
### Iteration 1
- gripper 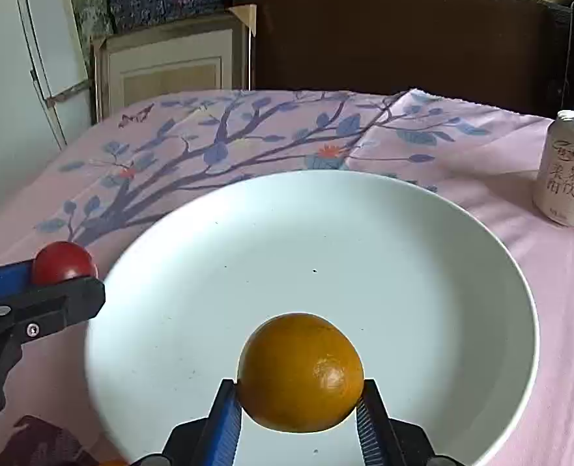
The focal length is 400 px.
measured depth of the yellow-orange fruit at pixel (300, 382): 9.8 centimeters

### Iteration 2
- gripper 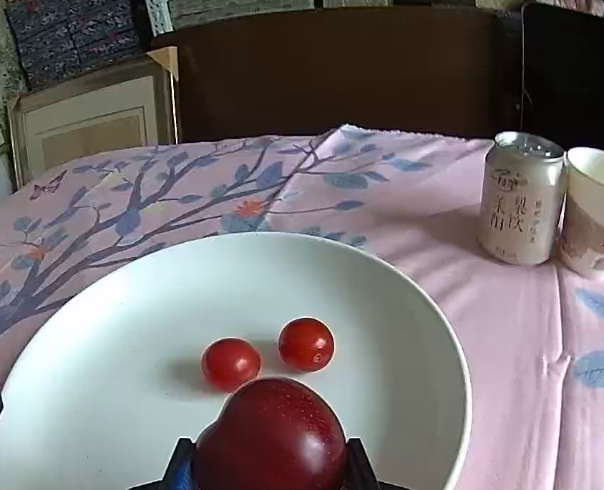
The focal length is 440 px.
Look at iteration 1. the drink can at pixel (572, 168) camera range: 25.9 centimeters

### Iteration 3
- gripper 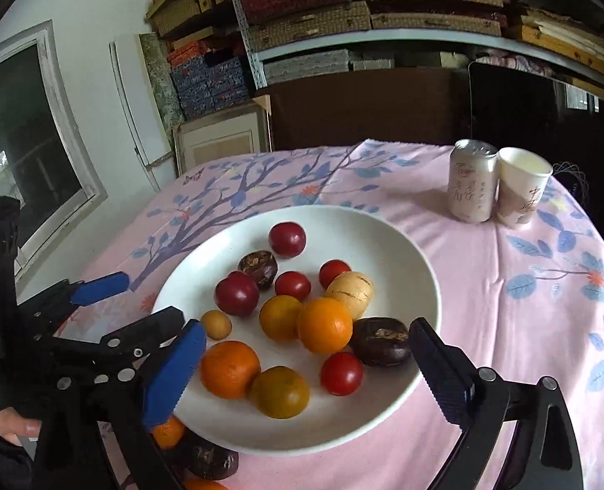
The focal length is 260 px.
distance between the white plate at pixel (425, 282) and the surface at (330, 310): 8.4 centimeters
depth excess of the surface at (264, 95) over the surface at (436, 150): 59.3 centimeters
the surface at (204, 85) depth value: 117.7 centimeters
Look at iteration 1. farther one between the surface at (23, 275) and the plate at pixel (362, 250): the plate at pixel (362, 250)
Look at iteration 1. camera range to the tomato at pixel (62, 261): 15.3 centimeters
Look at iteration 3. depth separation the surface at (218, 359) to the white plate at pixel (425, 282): 3.3 centimeters
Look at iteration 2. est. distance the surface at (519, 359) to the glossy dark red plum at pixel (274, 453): 19.9 centimeters
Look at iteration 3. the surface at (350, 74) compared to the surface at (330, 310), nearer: the surface at (330, 310)
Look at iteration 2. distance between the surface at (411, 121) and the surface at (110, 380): 96.7 centimeters
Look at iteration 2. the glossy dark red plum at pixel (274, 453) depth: 9.5 centimeters
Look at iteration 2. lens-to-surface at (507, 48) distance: 88.8 centimeters
